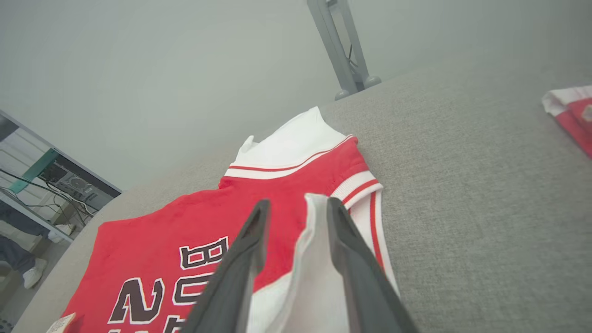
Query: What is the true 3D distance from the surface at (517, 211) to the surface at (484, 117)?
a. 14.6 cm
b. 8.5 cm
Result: b
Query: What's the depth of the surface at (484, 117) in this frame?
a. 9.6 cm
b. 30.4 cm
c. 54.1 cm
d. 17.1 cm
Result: d
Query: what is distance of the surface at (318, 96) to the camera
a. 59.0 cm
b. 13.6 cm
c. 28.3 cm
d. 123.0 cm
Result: a
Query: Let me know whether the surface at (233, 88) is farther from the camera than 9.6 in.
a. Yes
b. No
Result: a
